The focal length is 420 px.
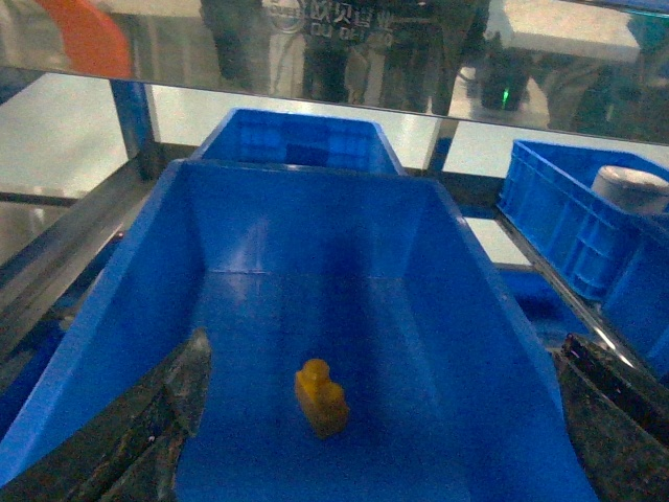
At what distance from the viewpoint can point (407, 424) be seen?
0.460 m

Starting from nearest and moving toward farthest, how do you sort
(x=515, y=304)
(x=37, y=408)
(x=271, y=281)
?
1. (x=37, y=408)
2. (x=515, y=304)
3. (x=271, y=281)

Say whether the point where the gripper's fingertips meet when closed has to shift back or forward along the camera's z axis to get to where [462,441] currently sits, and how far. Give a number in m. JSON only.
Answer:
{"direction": "forward", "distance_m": 0.330}

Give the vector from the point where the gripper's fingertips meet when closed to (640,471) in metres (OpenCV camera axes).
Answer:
(0.044, 0.015, -0.024)

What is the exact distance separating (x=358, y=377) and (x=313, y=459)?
0.117 metres

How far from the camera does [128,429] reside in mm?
70

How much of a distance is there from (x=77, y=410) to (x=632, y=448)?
0.306m

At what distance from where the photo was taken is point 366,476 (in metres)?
0.409

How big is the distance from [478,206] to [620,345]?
479mm

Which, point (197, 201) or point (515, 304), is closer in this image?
point (515, 304)

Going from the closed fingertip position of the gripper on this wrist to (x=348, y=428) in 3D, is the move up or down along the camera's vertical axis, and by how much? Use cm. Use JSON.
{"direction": "down", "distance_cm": 15.2}

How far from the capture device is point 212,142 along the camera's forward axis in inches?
27.28

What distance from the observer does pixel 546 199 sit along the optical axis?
813 millimetres

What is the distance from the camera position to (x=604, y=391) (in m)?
0.084

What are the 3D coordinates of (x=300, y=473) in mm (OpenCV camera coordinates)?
(-43, 200, 404)

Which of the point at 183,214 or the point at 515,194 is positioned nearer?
the point at 183,214

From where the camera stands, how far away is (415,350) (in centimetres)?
55.2

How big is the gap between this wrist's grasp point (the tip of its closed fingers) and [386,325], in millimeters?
491

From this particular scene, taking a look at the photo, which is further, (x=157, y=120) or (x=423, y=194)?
(x=157, y=120)

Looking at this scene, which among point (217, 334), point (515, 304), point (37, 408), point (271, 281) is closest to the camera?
point (37, 408)

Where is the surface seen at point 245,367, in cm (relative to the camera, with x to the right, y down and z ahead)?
(-11.8, 12.3, 50.2)

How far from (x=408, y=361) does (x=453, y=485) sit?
6.24 inches

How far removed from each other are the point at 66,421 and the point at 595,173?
1041 mm

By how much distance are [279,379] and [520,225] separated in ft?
2.176

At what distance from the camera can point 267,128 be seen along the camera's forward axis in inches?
35.57

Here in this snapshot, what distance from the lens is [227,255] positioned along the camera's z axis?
631 millimetres

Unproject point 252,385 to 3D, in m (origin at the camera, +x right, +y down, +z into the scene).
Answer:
(-0.105, 0.139, 0.482)
